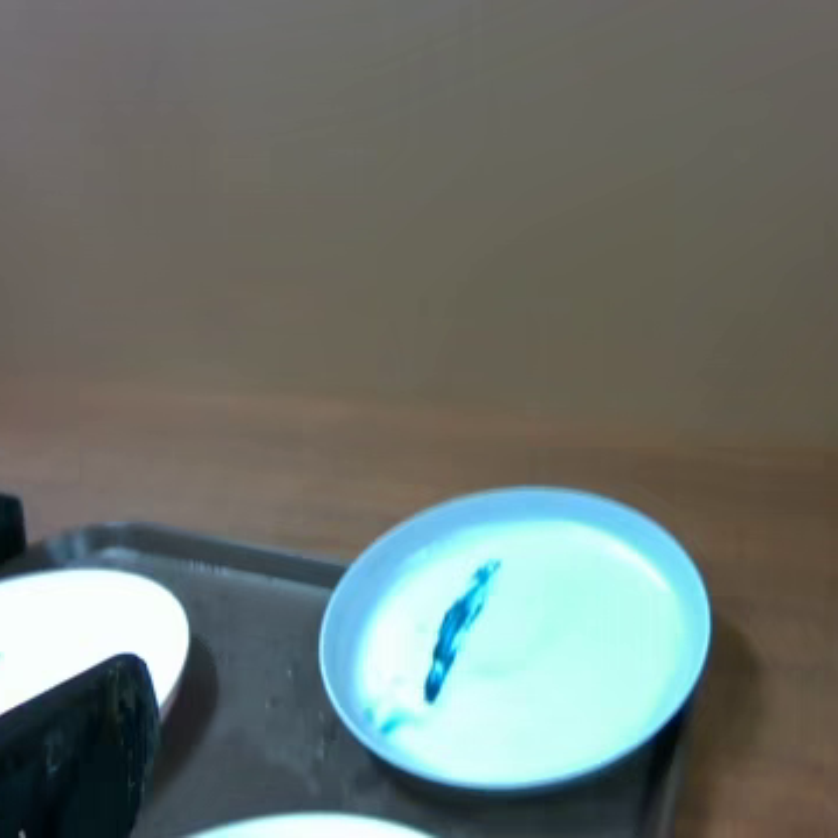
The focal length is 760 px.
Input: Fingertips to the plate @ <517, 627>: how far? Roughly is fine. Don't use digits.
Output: twenty-nine centimetres
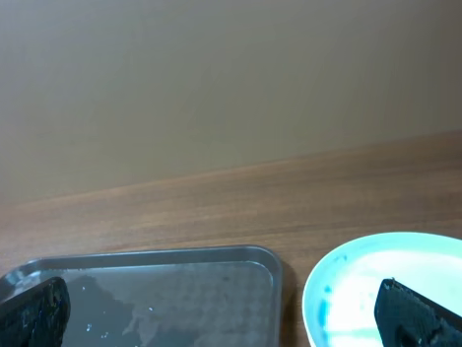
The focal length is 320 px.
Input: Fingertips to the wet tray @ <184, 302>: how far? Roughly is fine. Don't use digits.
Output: twenty-seven centimetres
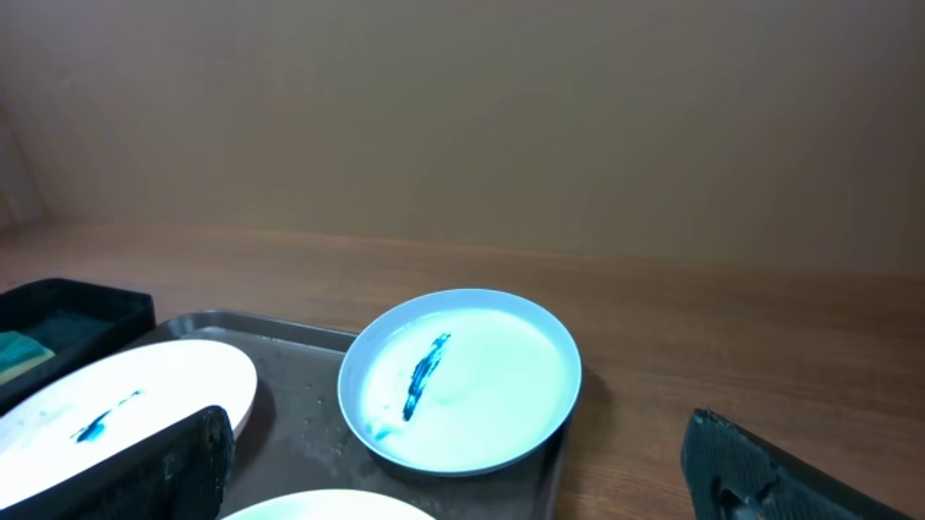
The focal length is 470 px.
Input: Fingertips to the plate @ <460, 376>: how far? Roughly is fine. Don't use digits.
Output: twenty-nine centimetres
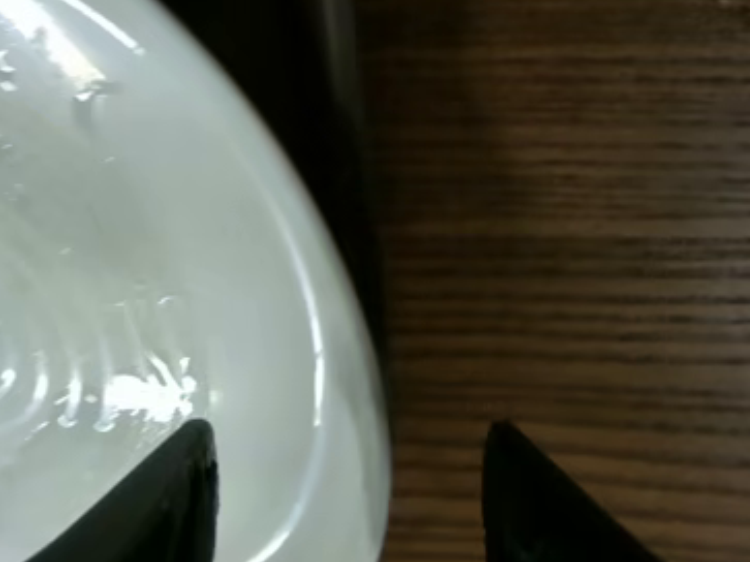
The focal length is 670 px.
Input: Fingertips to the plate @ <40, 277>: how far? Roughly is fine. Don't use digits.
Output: seven centimetres
